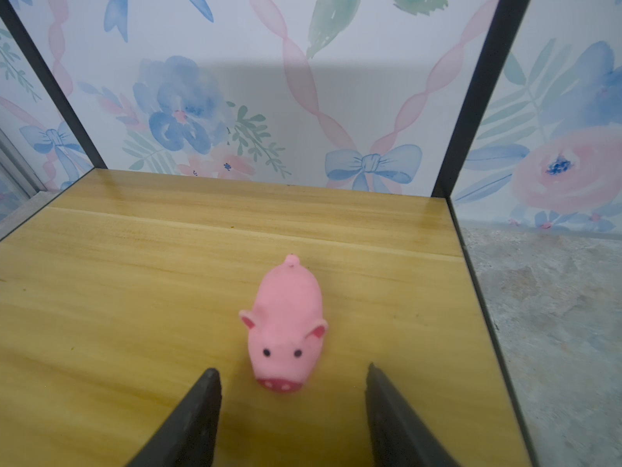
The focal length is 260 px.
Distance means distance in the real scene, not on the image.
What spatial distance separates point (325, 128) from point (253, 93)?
0.113 m

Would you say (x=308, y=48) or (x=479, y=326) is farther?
(x=308, y=48)

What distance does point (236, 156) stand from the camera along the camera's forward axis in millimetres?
434

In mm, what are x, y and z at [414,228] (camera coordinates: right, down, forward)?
(64, -3, 169)

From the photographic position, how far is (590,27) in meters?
0.295

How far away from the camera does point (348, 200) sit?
188 millimetres

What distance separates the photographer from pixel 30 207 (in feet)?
1.521

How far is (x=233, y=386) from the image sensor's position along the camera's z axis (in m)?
0.104

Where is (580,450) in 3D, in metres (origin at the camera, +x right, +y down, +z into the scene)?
(0.228, 0.172, 0.242)

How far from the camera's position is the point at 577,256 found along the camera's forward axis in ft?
1.279

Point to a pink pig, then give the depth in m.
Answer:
(287, 326), 0.095 m

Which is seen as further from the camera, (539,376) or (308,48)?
(308,48)

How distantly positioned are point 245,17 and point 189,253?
303mm

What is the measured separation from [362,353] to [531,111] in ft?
1.293

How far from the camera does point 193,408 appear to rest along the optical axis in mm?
71

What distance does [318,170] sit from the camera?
435 mm

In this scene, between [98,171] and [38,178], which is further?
[38,178]
